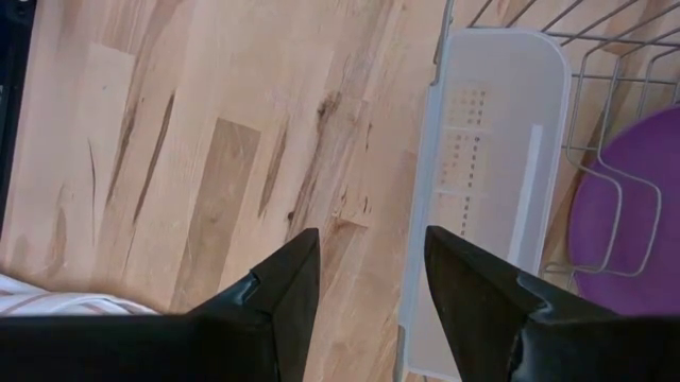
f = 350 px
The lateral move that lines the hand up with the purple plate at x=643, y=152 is 23cm to the right.
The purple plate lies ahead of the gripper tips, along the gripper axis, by 17cm.
